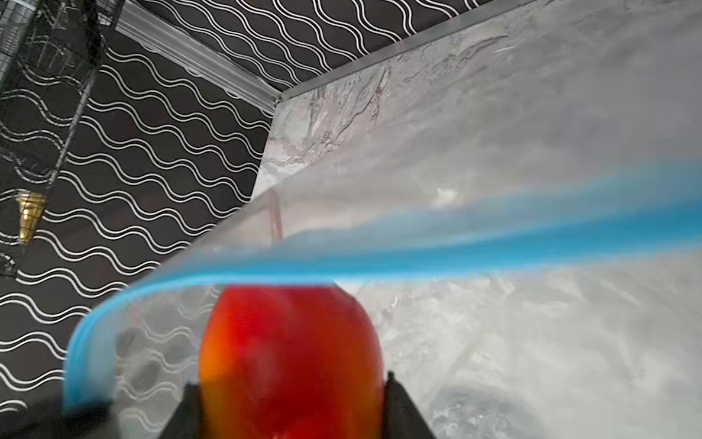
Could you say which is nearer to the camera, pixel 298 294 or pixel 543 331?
pixel 298 294

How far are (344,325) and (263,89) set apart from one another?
68.4cm

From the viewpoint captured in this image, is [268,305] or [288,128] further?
[288,128]

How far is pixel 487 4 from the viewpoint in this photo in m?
0.42

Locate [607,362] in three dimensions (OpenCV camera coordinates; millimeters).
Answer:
(145, 75, 263)

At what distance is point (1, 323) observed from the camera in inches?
18.75

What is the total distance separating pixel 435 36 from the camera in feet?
1.51

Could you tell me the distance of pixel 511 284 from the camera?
312 mm

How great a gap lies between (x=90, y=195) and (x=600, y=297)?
608 mm

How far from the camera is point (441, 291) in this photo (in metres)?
0.35

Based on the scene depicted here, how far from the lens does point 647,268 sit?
26.0cm

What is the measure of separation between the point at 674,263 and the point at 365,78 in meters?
0.36

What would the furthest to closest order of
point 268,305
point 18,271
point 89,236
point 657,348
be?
1. point 89,236
2. point 18,271
3. point 657,348
4. point 268,305

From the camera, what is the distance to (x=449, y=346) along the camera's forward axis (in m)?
0.33

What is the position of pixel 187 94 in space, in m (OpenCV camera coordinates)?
(-0.284, -0.203, 0.638)

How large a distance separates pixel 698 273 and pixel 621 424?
0.284ft

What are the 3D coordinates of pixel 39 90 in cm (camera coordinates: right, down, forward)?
(-44.0, -16.9, 49.1)

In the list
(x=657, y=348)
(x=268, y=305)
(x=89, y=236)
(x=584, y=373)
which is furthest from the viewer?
(x=89, y=236)

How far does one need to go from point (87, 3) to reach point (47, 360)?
0.45 m

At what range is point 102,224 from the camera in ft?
1.82

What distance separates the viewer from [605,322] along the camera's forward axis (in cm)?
26.7

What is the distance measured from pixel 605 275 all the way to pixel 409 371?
0.519ft

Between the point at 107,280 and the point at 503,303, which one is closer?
the point at 503,303
